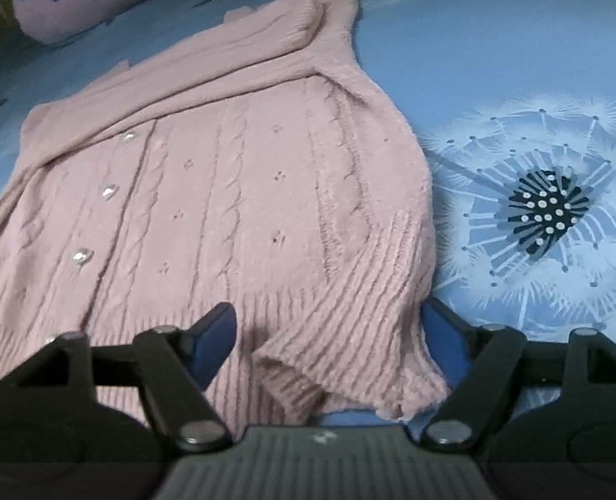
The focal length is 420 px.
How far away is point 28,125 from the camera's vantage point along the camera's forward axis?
44.6 centimetres

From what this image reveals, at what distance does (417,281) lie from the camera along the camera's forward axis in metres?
0.142

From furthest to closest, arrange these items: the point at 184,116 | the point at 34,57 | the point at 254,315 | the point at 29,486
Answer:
the point at 34,57 > the point at 184,116 > the point at 254,315 > the point at 29,486

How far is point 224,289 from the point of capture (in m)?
0.197

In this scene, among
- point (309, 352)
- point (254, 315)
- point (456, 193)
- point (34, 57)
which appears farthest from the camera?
point (34, 57)

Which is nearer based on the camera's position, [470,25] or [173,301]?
[173,301]

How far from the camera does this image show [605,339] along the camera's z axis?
7.7 cm

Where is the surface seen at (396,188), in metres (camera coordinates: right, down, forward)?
(0.042, -0.029, 0.196)

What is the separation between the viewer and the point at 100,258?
0.806 ft

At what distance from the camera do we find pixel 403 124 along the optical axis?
0.705ft

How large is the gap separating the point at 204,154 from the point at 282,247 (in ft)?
0.404

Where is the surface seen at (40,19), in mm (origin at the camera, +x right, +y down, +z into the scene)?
(-690, -563, 791)

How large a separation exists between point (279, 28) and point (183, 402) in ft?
1.186

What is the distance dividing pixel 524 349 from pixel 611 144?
16.2 centimetres

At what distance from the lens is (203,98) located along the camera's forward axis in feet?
1.124

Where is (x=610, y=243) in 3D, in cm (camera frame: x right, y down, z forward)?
(11.4, 0.0, 13.1)

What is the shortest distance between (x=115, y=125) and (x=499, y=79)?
342 mm

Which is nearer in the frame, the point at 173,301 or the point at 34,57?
the point at 173,301

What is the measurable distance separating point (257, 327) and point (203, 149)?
6.84 inches

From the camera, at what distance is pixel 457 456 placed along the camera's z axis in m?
0.052

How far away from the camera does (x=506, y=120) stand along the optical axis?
212mm

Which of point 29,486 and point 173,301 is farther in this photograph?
point 173,301

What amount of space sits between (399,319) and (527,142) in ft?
0.439
